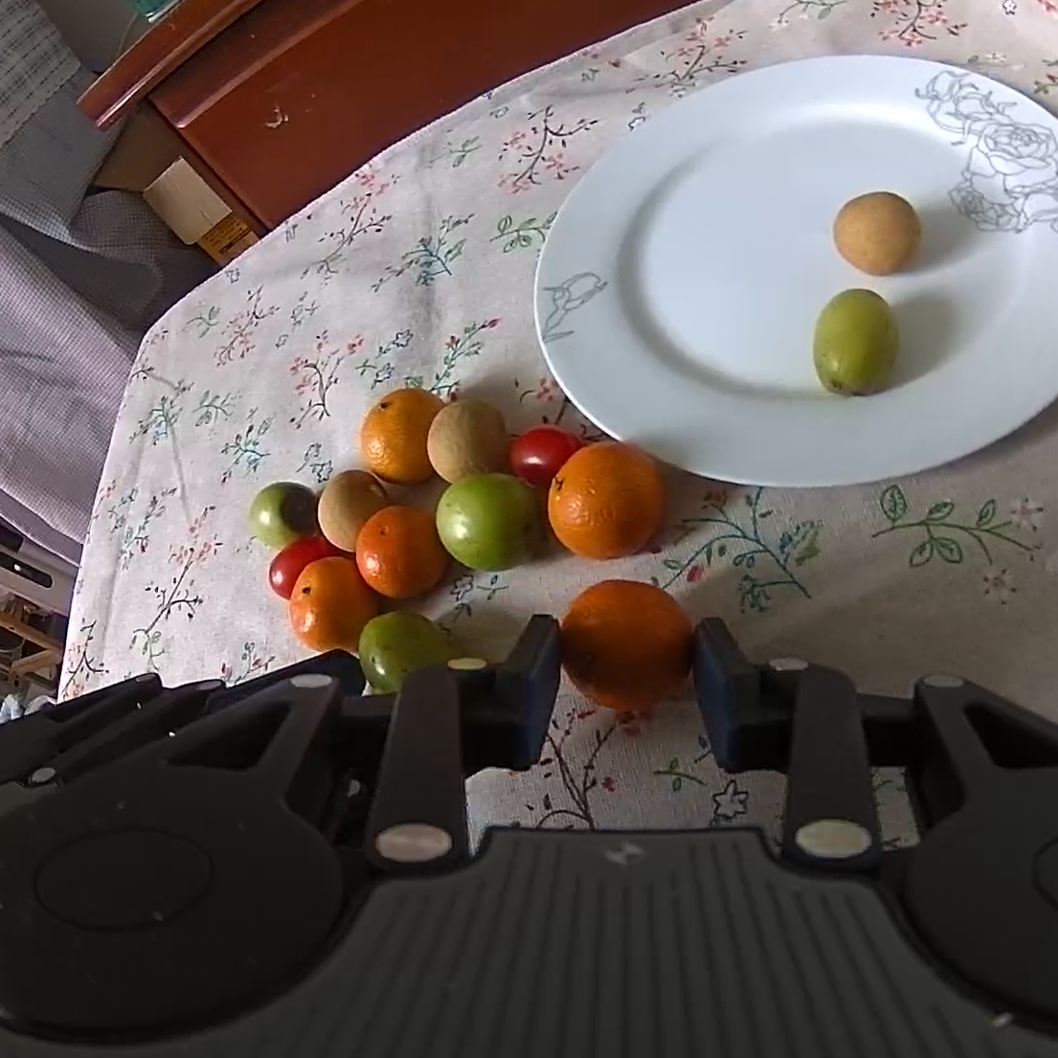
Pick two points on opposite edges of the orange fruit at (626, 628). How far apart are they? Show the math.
True span ≈ 2.7 cm
Edge pixels: (626, 580), (626, 709)
Span in the image = 709 - 580 = 129 px
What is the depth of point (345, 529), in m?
0.232
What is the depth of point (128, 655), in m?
0.279
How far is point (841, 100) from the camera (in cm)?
25.7
